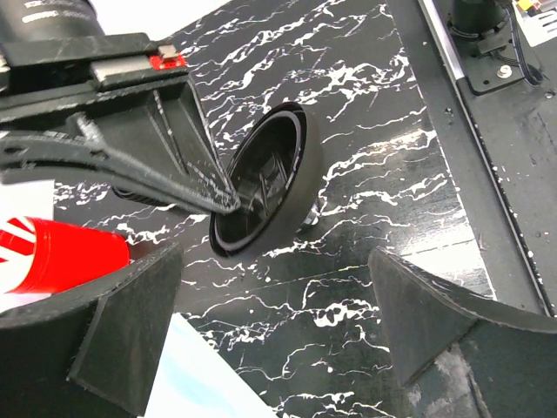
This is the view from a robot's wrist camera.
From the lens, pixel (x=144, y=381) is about 4 in away.
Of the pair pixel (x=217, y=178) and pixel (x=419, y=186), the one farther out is pixel (x=419, y=186).
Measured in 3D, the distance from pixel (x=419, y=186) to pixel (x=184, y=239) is 14 in.
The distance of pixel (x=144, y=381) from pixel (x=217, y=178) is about 5 in.
